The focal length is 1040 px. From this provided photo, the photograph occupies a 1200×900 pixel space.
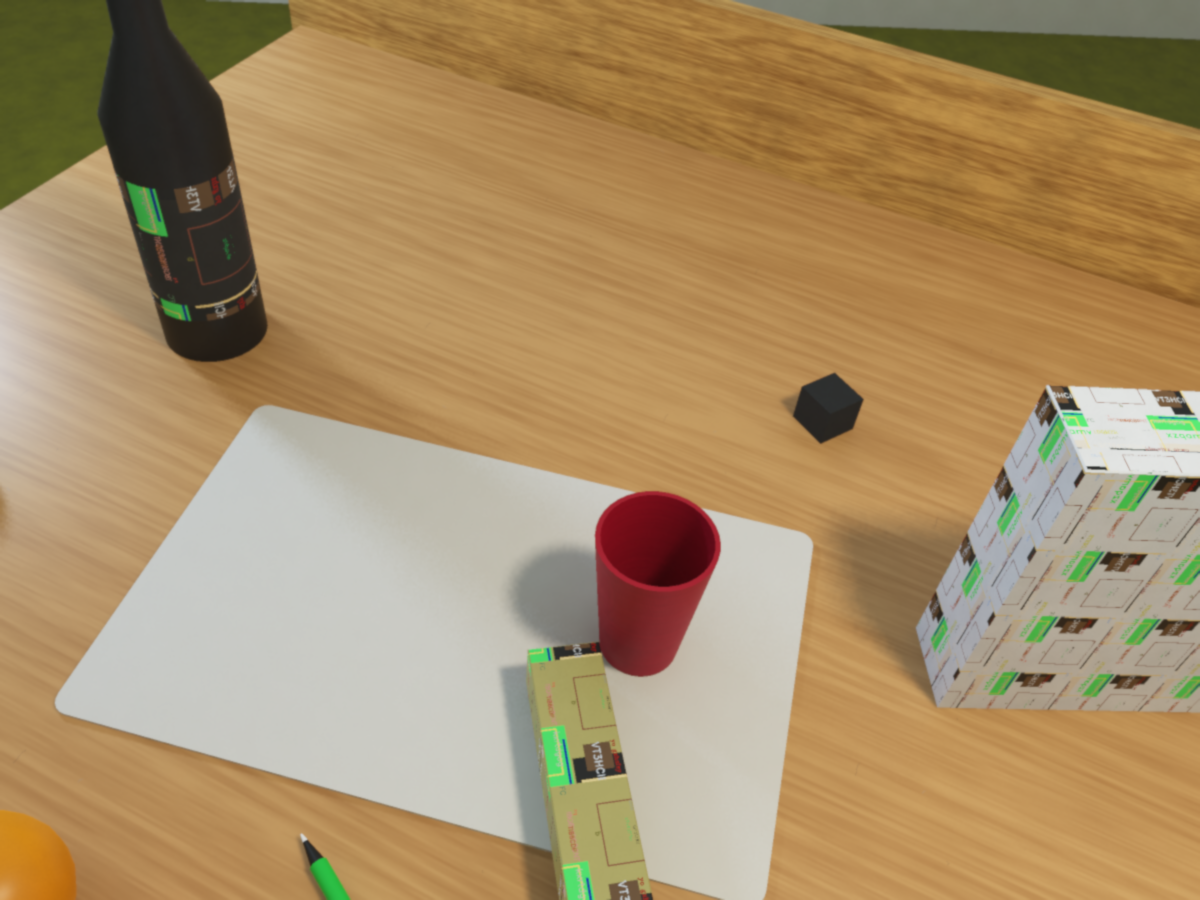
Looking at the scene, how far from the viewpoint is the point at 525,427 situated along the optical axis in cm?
75.6

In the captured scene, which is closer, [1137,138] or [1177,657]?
[1177,657]

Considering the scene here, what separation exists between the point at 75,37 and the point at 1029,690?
2737 millimetres

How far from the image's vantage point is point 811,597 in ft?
2.21

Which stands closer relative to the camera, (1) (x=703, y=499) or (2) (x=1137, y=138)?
(1) (x=703, y=499)

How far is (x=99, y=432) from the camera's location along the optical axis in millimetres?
722

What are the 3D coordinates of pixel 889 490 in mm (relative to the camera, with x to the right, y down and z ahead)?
(207, 29, 742)

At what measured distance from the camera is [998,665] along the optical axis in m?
0.59

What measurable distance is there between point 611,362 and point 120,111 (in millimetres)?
377

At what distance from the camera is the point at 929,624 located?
640mm

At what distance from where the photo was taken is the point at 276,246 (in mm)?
879

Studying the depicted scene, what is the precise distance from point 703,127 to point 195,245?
1.705ft

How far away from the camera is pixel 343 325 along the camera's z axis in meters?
0.82

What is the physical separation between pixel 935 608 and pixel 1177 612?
0.13 m

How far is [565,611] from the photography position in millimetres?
647

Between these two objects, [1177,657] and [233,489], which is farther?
[233,489]

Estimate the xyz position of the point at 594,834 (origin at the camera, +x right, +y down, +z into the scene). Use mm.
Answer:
(-3, 191, 516)

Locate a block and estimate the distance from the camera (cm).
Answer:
(827, 407), 74.8 cm
